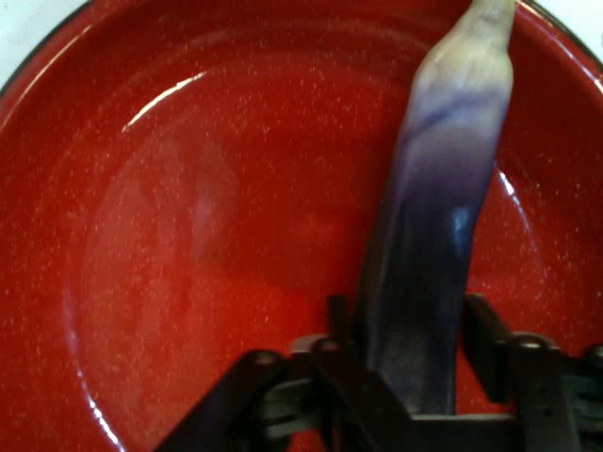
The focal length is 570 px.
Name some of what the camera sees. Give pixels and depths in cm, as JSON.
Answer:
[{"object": "long dark purple aubergine", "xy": [443, 255], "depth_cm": 17.7}]

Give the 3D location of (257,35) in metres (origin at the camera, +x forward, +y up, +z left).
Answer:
(0.206, 0.068, 0.016)

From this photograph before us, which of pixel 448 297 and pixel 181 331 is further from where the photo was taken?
pixel 181 331

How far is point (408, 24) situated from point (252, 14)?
0.176ft

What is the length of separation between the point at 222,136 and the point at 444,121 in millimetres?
83

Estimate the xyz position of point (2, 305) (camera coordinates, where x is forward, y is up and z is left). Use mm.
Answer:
(200, -28, 104)

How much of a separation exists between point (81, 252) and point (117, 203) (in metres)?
0.022

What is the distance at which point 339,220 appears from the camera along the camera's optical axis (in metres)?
0.214

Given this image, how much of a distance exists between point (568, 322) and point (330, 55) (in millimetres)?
132

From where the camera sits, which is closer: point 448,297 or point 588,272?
point 448,297

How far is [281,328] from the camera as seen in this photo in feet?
0.715

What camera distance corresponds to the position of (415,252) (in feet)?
0.582

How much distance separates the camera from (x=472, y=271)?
0.214 meters

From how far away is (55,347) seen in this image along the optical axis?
0.701 ft

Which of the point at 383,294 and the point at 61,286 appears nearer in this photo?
the point at 383,294

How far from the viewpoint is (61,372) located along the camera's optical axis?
0.214 m

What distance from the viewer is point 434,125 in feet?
0.569

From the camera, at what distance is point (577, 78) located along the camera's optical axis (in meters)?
0.178
